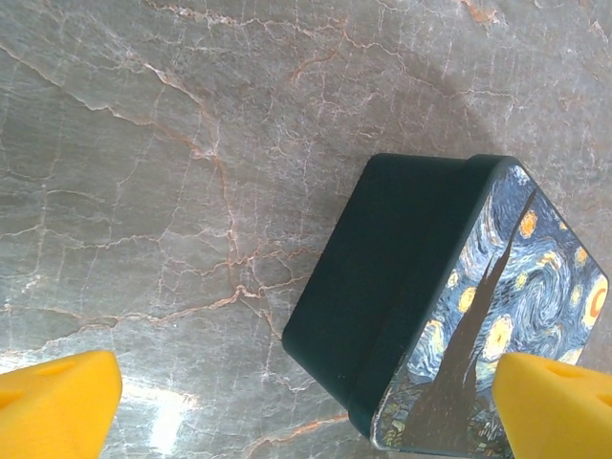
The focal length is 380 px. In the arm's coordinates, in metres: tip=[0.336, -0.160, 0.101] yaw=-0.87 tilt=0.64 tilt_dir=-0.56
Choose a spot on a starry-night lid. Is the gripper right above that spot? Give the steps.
Starry-night lid: pixel (526, 291)
Going straight down, the gripper lands at: (189, 267)
Offset right in the image ≈ 0.136 m
Offset up in the image ≈ -0.020 m
Image right, in the arm's axes = (cos(yaw), sin(yaw)) = (cos(-0.87), sin(-0.87)) = (0.645, -0.764)
Image up, in the arm's axes = (-sin(yaw), cos(yaw)) = (0.764, 0.645)
Move = offset right · image right + offset up · image up = 0.136 · (0.645, -0.764) + (-0.020) · (0.764, 0.645) = (0.072, -0.117) m
Target = tip + move = (0.336, -0.160) + (0.072, -0.117) = (0.408, -0.277) m
Distance to move = √(0.072² + (-0.117)²) = 0.137 m
Lined up (within 0.02 m)? 0.137 ≥ 0.02, so no
